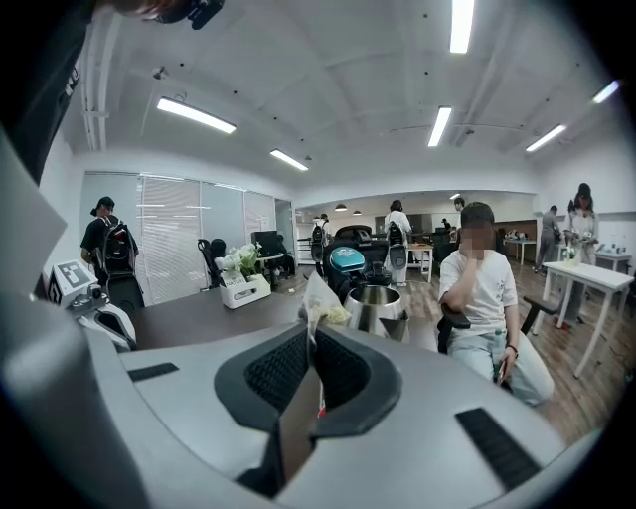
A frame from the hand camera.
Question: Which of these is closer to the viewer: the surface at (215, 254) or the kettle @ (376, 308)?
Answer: The kettle @ (376, 308)

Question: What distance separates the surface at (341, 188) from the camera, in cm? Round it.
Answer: 440 centimetres

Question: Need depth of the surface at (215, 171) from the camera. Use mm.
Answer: 2701 millimetres

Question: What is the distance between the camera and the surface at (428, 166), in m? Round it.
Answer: 3.16 metres

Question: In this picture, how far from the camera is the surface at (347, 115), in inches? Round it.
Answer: 103 inches

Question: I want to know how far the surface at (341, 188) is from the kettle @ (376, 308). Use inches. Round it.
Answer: 184 inches

